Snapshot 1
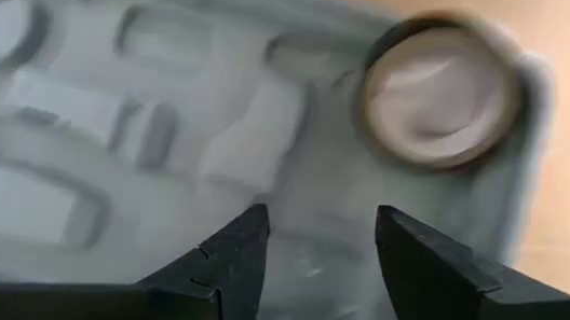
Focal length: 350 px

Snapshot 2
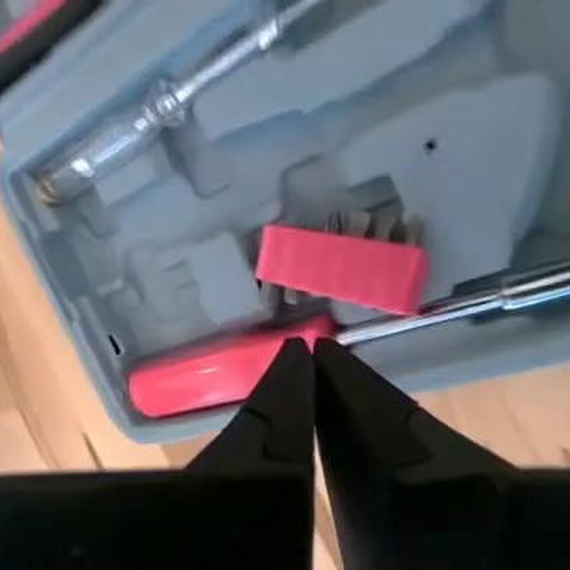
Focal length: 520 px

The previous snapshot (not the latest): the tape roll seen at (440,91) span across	4.2 cm.
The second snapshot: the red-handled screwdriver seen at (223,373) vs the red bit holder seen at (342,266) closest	The red bit holder.
